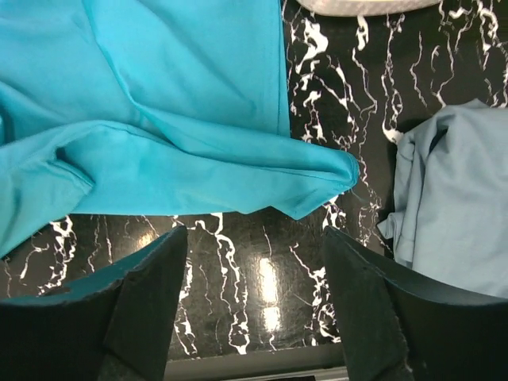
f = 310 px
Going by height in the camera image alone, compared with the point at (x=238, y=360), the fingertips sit higher.
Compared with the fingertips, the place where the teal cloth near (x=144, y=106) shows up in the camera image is higher.
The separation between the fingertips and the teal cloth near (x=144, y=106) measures 208 mm.
